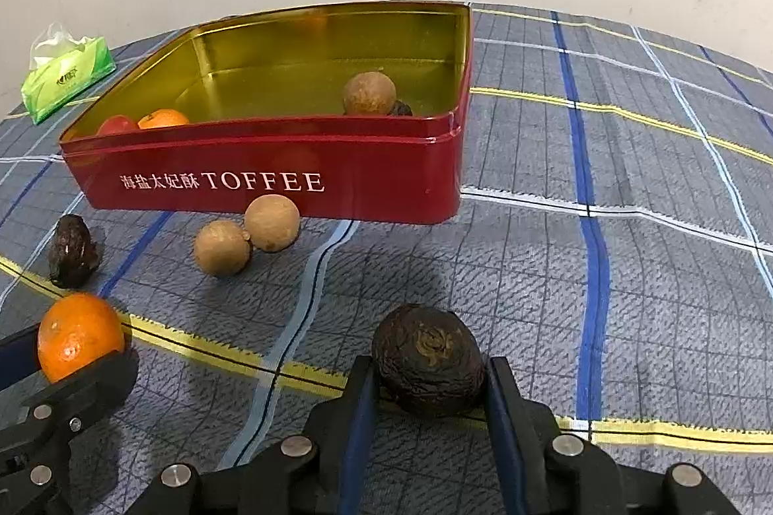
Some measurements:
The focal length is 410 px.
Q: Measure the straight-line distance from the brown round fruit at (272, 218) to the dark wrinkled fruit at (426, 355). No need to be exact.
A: Approximately 8 cm.
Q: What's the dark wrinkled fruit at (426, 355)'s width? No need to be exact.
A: Approximately 3 cm.
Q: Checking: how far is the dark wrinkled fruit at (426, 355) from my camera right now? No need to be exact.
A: Approximately 11 cm.
